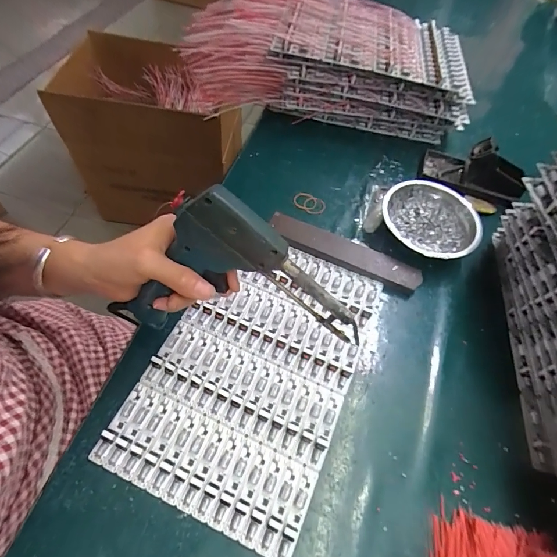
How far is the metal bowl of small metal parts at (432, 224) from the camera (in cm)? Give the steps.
Opposite edges: (383, 219), (480, 219)
Actual span ≈ 12.9 cm
Span in pixels = 480 - 383 = 97 px
Focal length ≈ 350 px
Depth = focal length * actual span / span in pixels = 350 * 12.9 / 97 = 46.5 cm
